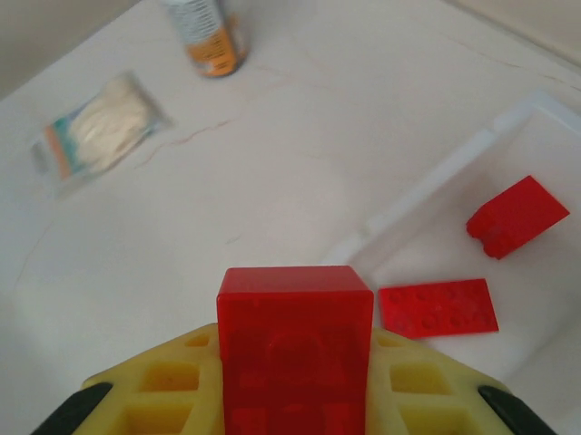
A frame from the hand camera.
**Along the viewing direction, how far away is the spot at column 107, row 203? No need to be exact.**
about 302 mm

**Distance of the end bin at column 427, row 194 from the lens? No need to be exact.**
about 184 mm

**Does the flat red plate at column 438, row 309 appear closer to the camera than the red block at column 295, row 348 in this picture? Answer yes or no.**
no

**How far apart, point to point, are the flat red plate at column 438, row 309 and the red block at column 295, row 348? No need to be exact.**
about 171 mm

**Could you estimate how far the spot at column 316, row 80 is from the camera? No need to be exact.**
about 315 mm

